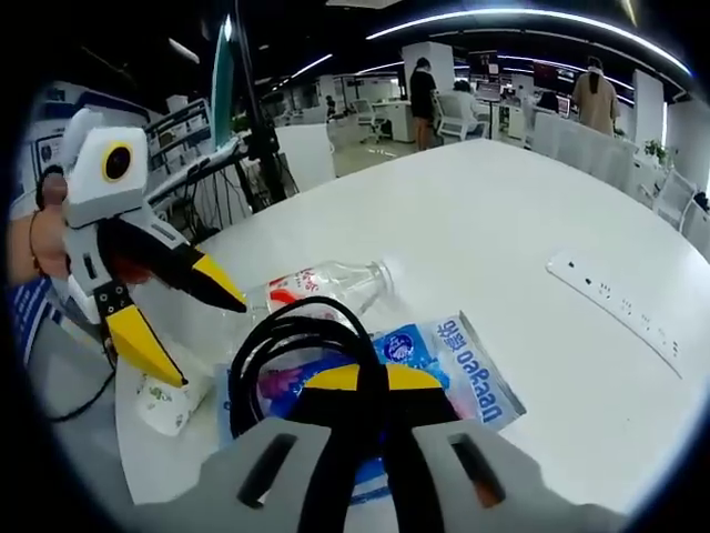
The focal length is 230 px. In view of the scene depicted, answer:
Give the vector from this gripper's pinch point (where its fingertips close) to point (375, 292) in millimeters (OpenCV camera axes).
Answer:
(-4, -27, 69)

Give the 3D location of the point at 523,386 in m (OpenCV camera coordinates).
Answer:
(0.124, 0.102, 0.134)

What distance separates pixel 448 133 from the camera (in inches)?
94.70

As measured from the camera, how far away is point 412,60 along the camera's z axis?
12.019 ft

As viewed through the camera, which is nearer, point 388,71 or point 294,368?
point 294,368

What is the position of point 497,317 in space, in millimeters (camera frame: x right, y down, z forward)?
(122, 54, 190)

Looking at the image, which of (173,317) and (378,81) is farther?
(378,81)

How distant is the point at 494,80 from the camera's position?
84.53 inches

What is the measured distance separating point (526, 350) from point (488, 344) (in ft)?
0.123

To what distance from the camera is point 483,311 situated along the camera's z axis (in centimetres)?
19.9

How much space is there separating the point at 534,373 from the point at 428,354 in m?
0.098

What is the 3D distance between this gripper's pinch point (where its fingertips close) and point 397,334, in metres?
0.043

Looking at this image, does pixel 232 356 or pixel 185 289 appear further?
pixel 232 356

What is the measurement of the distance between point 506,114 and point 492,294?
5.412 meters

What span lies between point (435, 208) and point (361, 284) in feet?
0.740

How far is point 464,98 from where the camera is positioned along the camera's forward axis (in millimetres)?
2078

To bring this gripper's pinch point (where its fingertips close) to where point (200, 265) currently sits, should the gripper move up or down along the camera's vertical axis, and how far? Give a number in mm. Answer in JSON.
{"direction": "up", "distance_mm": 50}

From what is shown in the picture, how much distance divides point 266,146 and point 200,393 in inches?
20.05

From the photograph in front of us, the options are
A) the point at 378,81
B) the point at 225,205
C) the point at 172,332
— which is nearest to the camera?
the point at 172,332

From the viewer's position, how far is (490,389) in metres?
0.122

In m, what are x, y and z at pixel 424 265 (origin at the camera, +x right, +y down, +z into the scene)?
(0.065, 0.008, 0.259)

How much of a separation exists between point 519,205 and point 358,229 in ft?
0.922

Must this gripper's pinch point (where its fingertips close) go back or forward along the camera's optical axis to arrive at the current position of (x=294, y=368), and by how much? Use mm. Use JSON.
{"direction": "forward", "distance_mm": 26}

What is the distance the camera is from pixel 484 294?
0.214 m

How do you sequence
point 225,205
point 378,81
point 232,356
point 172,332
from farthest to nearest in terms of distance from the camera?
1. point 378,81
2. point 225,205
3. point 172,332
4. point 232,356

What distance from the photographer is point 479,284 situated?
224 mm

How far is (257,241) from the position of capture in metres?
0.353
